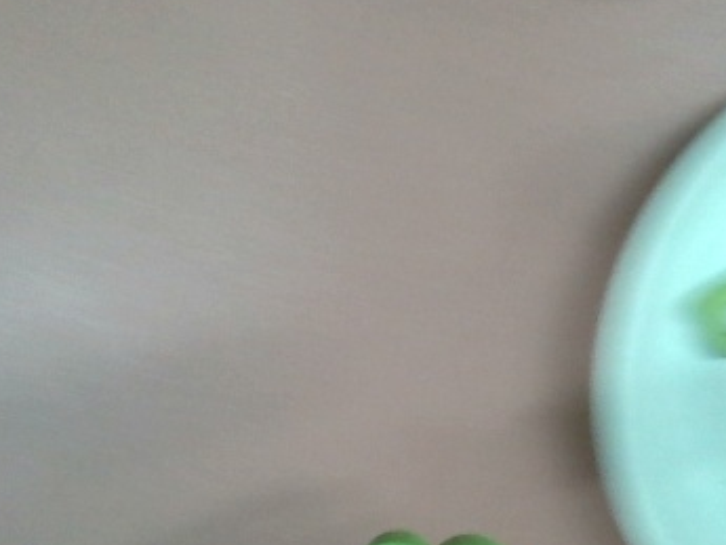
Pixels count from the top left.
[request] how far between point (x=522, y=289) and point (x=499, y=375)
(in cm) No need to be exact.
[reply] 3 centimeters.
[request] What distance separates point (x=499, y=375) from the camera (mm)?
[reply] 249 millimeters.
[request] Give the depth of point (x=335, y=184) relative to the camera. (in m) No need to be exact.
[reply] 0.25 meters.
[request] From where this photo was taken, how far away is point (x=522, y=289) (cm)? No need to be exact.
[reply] 25 centimeters.
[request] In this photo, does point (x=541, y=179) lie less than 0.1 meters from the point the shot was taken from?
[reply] No.
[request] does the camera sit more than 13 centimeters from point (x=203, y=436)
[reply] Yes.
